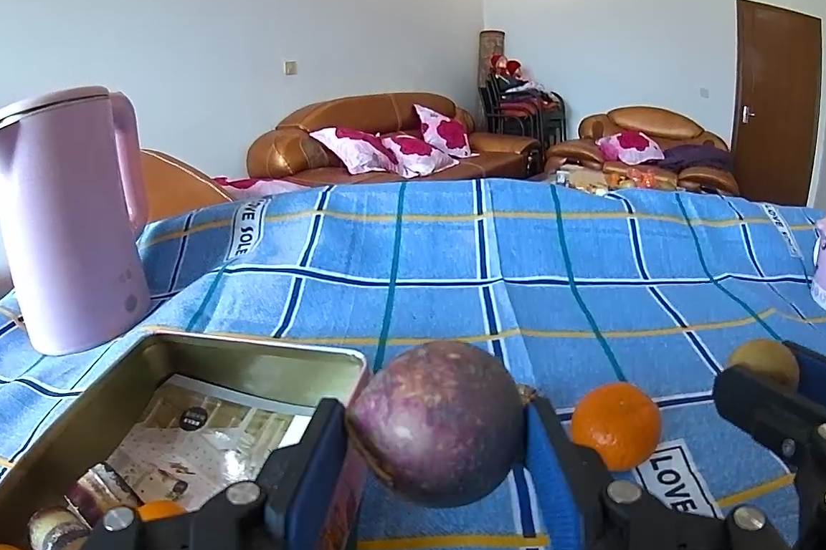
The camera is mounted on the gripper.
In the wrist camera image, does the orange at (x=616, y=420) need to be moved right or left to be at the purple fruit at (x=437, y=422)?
Left
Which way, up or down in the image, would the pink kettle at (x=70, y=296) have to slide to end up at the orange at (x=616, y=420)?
Down
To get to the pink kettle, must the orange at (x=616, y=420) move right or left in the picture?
Left
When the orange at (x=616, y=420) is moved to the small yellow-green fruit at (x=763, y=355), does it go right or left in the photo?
Right
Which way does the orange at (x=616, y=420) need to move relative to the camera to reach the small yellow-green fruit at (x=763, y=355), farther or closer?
Closer
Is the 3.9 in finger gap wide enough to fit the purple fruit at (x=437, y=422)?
Yes
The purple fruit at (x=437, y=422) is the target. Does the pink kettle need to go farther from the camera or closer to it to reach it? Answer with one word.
Closer
